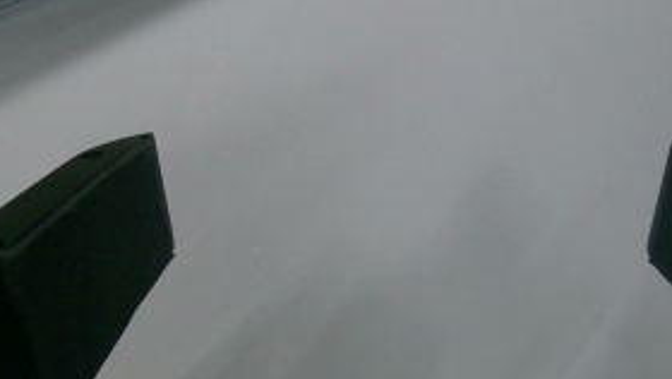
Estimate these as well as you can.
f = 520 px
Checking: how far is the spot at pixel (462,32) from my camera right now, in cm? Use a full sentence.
The scene depth at the spot at pixel (462,32) is 19.2 centimeters.
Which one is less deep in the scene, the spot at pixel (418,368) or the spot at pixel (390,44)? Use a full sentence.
Of the spot at pixel (390,44) and the spot at pixel (418,368), the one nearer the lens is the spot at pixel (418,368).
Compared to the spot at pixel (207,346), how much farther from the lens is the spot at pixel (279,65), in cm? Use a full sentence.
The difference in camera distance, the spot at pixel (279,65) minus the spot at pixel (207,346), is 5.0 centimeters.
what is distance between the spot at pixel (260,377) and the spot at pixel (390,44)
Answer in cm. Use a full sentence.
The spot at pixel (390,44) lies at a distance from the spot at pixel (260,377) of about 12.2 centimeters.
